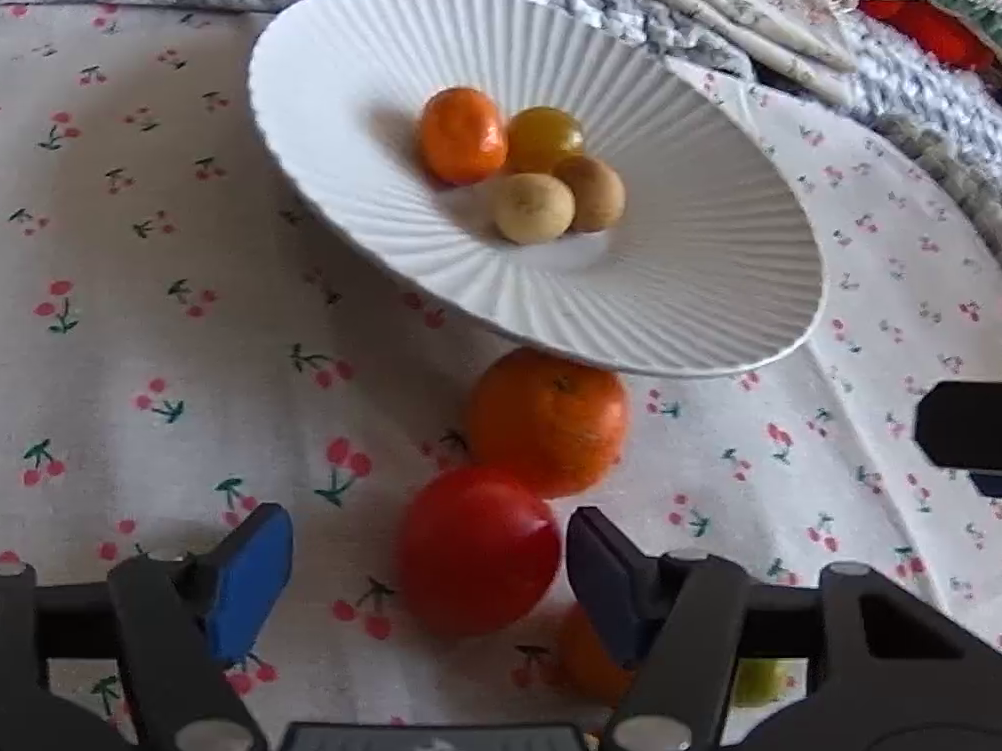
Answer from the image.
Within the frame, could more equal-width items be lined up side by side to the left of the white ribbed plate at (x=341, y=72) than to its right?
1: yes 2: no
2: no
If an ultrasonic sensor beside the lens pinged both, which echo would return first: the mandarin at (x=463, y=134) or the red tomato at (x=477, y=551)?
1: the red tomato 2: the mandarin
1: the red tomato
